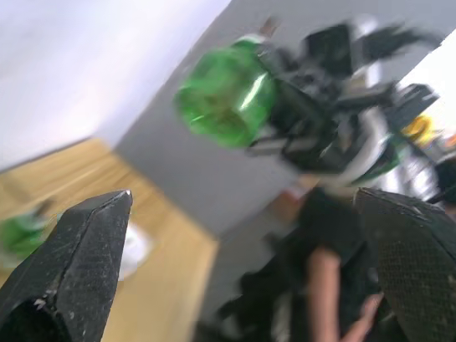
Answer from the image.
Give the depth of the green translucent liquid bottle relative to the camera. Measure in inches. Use a full sentence.
The camera sees the green translucent liquid bottle at a depth of 6.9 in.
Tell me if the green translucent liquid bottle would slide into a 3.9 in opening without touching the sides. Reply YES or NO.
YES
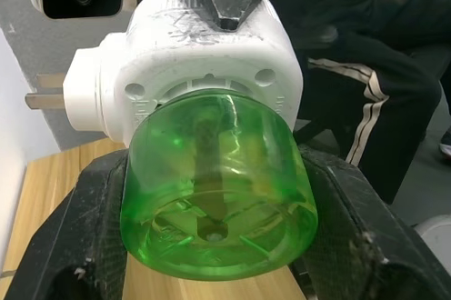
Give the depth of the green translucent liquid bottle relative to the camera. Measure in inches. Use a full sentence.
The camera sees the green translucent liquid bottle at a depth of 2.8 in.
